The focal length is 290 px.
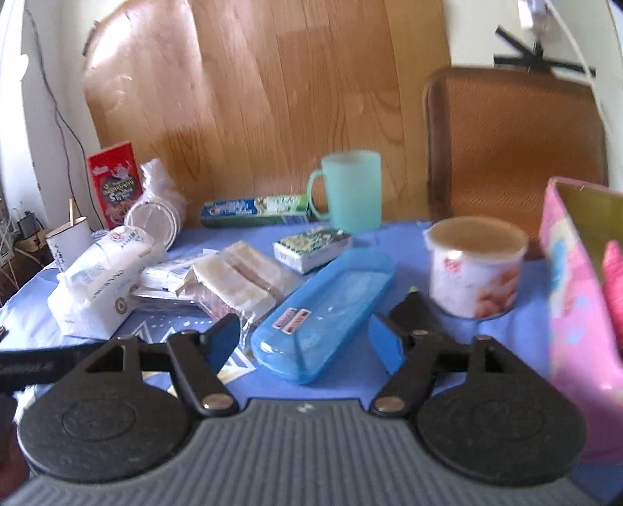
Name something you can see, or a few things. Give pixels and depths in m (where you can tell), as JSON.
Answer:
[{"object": "blue plastic case", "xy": [327, 311], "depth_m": 0.199}, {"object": "round tin", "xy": [475, 269], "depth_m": 0.178}, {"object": "pink box", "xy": [576, 296]}]

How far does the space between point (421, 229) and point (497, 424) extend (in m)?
0.34

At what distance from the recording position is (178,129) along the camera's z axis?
19.94 inches

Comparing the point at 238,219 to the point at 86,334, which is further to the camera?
the point at 238,219

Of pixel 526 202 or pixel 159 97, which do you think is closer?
pixel 526 202

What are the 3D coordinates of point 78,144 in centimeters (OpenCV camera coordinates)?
(-61.9, -29.0, 58.4)

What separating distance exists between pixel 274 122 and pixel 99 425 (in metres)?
0.49

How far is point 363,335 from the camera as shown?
205mm

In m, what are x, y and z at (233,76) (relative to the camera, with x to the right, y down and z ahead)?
(-0.121, -0.302, 0.431)

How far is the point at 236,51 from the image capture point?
406 millimetres

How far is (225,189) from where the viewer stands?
541mm

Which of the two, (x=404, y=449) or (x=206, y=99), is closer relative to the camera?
(x=404, y=449)

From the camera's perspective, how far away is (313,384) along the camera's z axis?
0.17m

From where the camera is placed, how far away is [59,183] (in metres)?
0.57

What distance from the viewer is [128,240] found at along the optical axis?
11.92 inches

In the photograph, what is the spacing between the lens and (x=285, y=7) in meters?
0.35

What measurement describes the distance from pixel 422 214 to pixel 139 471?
0.45 meters

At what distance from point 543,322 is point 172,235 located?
1.554 feet
